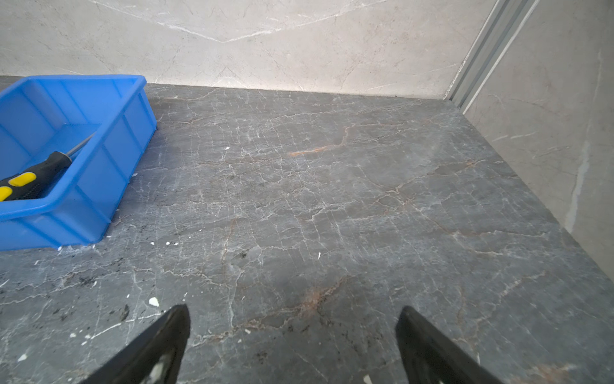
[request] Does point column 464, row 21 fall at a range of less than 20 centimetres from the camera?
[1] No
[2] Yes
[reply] [1]
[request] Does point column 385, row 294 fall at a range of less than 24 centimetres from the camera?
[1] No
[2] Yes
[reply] [2]
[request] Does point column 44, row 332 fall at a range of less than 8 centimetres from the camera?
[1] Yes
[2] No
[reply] [2]
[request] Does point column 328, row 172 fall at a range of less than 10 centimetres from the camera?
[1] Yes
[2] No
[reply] [2]
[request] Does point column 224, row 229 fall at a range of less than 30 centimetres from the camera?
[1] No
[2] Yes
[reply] [2]
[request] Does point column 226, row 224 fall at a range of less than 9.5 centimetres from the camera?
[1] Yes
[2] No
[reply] [2]
